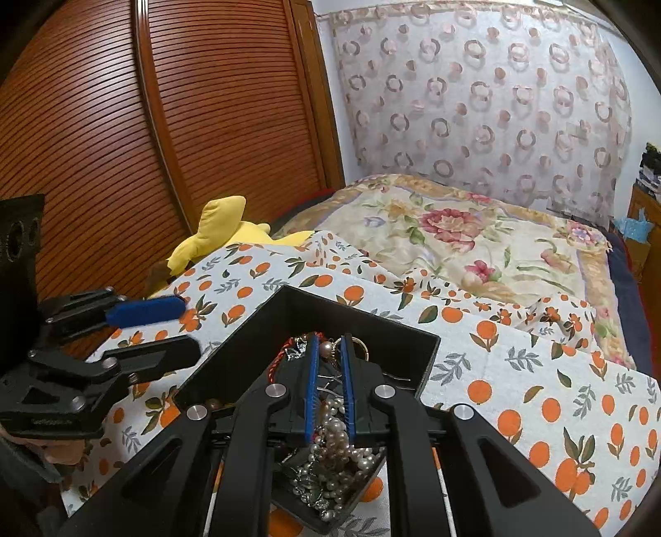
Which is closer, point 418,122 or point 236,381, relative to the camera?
point 236,381

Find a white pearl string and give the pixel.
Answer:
[331,438]

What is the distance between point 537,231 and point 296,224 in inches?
38.91

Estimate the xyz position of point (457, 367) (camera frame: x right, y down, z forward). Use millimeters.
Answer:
(103, 71, 178)

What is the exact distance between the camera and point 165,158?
60.0 cm

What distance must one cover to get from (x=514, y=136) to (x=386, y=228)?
1.319 m

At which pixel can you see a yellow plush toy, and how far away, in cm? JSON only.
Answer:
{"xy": [223, 231], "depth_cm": 55.9}

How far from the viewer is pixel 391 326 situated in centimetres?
15.7

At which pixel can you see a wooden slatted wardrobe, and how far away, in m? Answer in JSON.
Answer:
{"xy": [165, 124], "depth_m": 0.556}

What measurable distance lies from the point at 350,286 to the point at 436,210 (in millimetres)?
890

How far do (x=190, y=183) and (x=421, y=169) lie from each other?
1687 millimetres

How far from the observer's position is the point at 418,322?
0.729ft

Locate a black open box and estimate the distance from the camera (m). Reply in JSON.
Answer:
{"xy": [364, 326], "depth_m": 0.172}

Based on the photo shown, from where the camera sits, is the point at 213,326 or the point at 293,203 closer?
the point at 213,326

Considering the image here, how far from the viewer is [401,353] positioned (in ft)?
0.530

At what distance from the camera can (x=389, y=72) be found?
139.6 centimetres

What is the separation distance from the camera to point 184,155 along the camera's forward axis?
0.654 m

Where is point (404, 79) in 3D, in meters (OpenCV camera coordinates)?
(0.549, -1.457, 1.382)

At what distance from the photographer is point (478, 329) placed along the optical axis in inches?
7.86

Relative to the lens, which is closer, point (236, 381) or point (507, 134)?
point (236, 381)

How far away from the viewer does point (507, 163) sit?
132.0 centimetres
